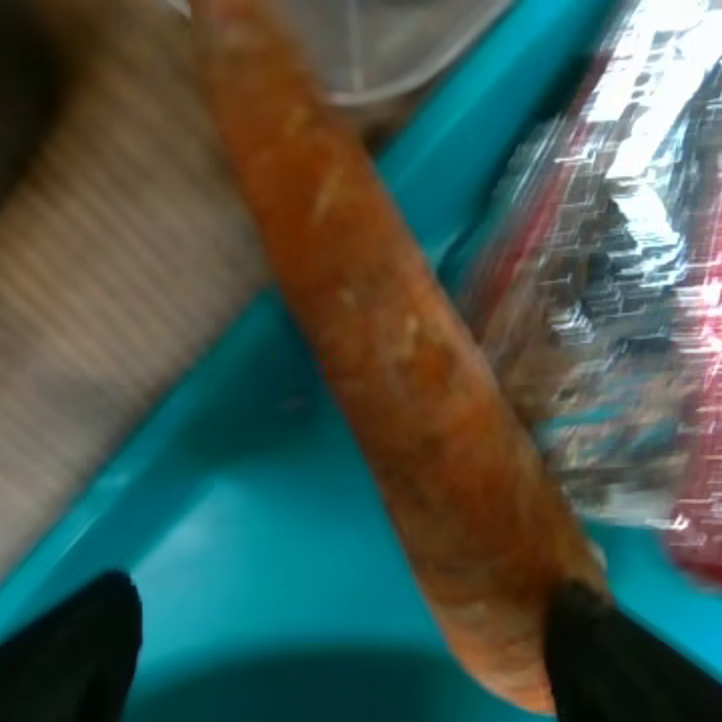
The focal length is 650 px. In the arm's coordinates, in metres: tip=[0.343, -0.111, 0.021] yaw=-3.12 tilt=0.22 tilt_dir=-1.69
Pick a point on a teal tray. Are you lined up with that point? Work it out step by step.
Teal tray: at (233, 510)
Where the gripper would land: (335, 506)
Error right in the image ~ -0.019 m
Error up in the image ~ -0.002 m
Image right, in the arm's axes = (cos(yaw), sin(yaw)) = (cos(-3.12), sin(-3.12)) = (-1.000, -0.022)
Image up, in the arm's axes = (-sin(yaw), cos(yaw)) = (0.022, -1.000)
Move = error right * image right + error up * image up = -0.019 * (-1.000, -0.022) + (-0.002) * (0.022, -1.000) = (0.019, 0.002) m
Target = tip + move = (0.343, -0.111) + (0.019, 0.002) = (0.362, -0.109) m
Length of the move = sqrt(0.019**2 + 0.002**2) = 0.019 m
Lined up (within 0.02 m)? 0.019 < 0.02, so yes
